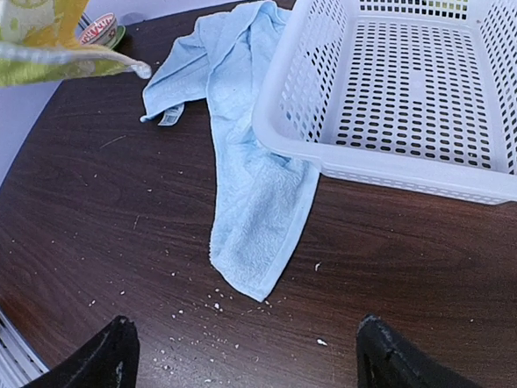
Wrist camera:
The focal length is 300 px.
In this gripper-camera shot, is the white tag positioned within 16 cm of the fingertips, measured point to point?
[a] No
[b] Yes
[a] No

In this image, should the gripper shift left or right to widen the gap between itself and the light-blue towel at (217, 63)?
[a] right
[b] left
[a] right

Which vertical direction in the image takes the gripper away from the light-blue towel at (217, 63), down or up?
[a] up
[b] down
[b] down

